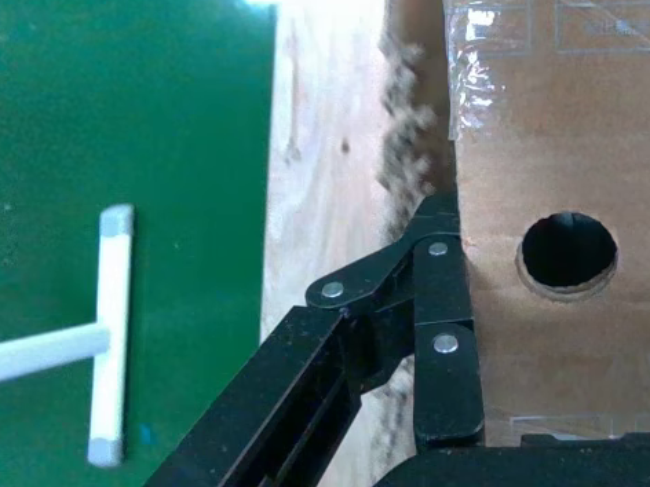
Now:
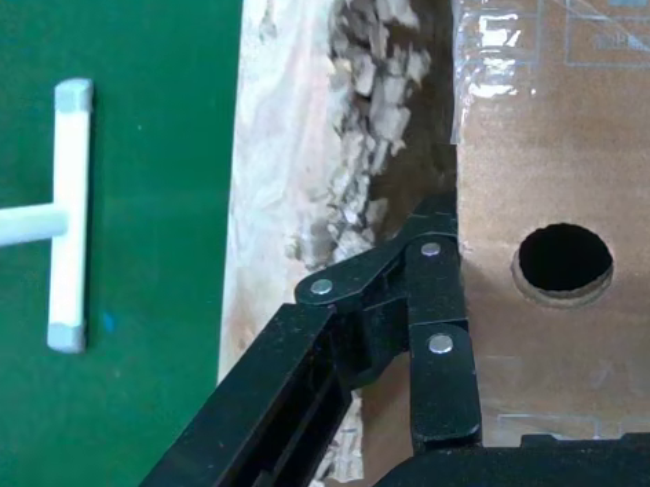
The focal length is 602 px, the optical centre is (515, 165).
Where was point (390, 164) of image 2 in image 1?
hidden
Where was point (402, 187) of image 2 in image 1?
hidden
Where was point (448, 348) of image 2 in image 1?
on the gripper
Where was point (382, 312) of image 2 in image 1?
on the gripper
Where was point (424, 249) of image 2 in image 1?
on the gripper
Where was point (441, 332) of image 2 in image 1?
on the gripper
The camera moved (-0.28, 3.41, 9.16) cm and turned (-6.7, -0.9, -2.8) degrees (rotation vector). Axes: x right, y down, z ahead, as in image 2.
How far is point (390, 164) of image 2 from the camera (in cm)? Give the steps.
Same point in image 1: hidden, so can't triangulate
Depth ≈ 18.9 cm
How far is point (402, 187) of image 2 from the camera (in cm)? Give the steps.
Same point in image 1: hidden, so can't triangulate
Depth ≈ 20.0 cm
